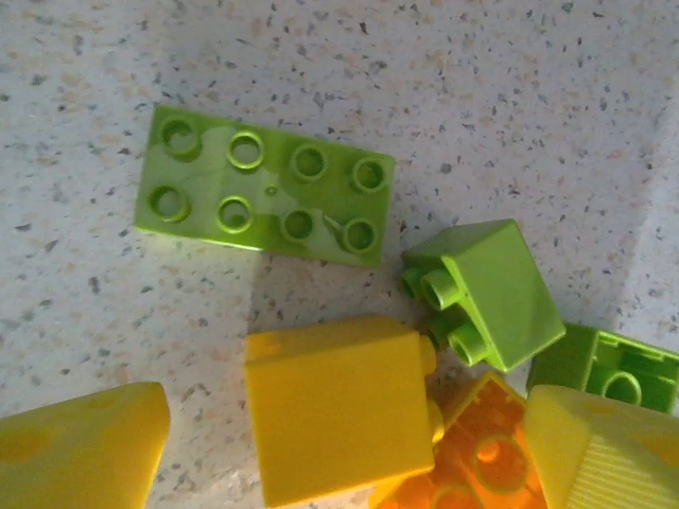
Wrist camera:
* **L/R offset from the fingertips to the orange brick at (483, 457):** Right 1.3 inches.
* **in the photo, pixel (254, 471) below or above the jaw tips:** Below.
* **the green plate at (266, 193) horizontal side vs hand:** Left.
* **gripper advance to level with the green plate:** 1.3 inches.
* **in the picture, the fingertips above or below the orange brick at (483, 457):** Above.
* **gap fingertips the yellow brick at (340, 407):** 0.2 inches.
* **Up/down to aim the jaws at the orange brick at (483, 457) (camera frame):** Down.
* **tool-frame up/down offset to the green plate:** Up 1.5 inches.
